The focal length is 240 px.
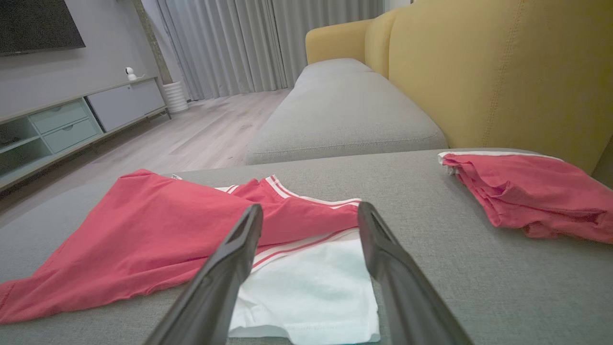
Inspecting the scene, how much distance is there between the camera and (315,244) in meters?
0.254

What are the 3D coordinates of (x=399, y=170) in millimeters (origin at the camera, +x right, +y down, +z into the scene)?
(147, -34, 374)

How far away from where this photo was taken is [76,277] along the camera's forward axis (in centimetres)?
25.2

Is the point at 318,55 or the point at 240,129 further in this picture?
the point at 318,55

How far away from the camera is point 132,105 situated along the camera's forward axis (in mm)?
2313

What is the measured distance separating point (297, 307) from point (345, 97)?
2.742ft

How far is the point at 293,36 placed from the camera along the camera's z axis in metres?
3.206

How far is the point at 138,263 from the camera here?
251 millimetres

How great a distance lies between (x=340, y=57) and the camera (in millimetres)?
2548

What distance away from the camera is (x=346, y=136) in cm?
61.7

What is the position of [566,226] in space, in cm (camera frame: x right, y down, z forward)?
(24.2, 3.3, 20.8)

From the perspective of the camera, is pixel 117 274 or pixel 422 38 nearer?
pixel 117 274

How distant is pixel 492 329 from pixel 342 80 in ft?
4.042

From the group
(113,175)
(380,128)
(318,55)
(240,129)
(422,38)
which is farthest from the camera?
(318,55)

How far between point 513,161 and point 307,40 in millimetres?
2803

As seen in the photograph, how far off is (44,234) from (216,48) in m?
3.816

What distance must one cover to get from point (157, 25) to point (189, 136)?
2.206 m

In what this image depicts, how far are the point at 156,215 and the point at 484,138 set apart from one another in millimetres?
661

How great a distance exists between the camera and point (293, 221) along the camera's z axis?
245 mm

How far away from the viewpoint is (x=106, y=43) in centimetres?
230.0

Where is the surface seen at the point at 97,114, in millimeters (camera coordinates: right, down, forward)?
(-1793, -663, 1945)

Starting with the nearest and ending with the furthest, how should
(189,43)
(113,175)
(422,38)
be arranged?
(422,38) → (113,175) → (189,43)

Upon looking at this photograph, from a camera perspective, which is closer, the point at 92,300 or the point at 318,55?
the point at 92,300
